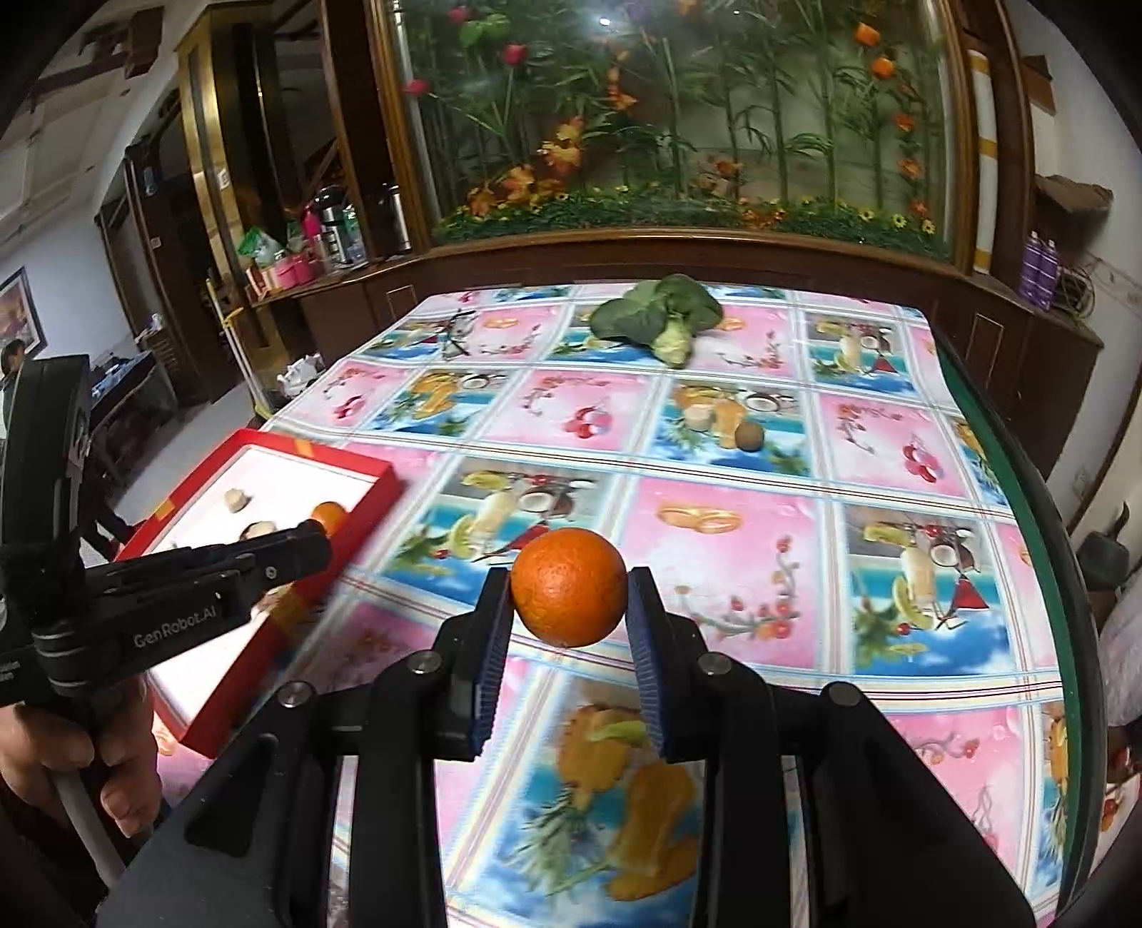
true width of the orange at column 569, row 578 (mm): 30
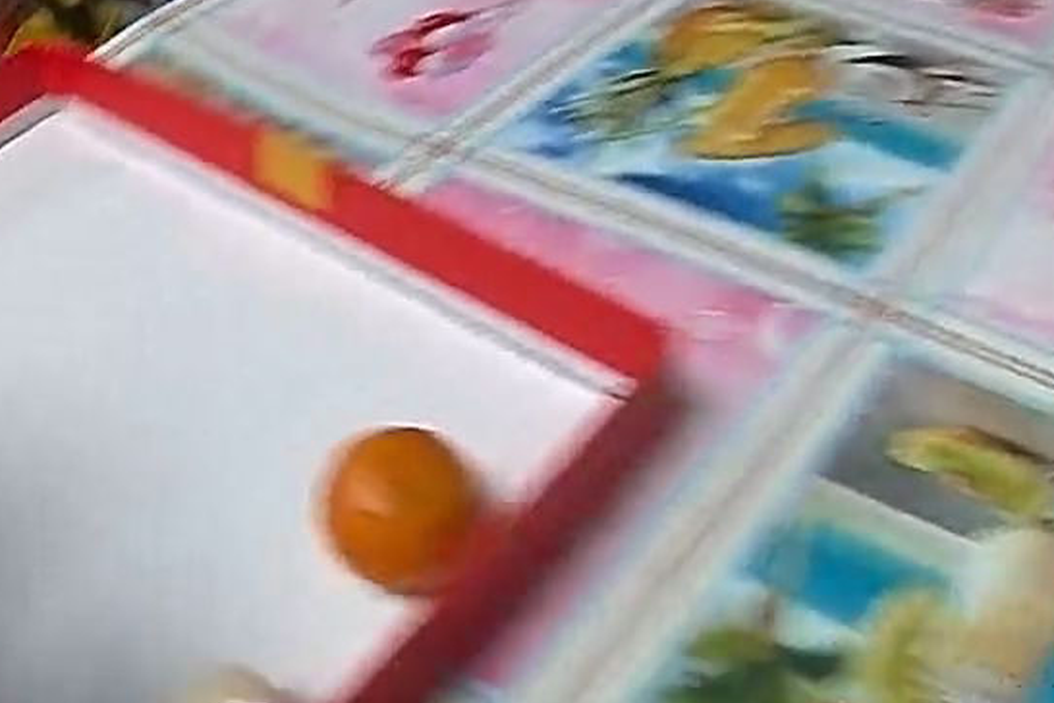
true width of the round orange at column 396, row 506 (mm): 29
